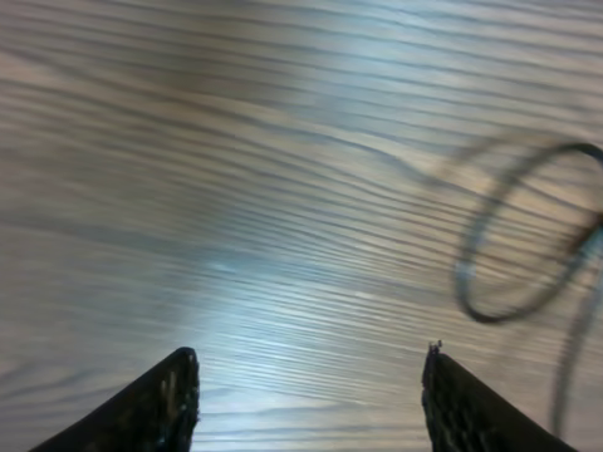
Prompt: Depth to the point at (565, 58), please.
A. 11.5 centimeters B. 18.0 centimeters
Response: B

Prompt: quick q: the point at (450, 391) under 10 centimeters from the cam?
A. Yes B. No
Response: A

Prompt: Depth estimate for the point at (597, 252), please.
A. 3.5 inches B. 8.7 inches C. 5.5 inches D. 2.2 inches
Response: B

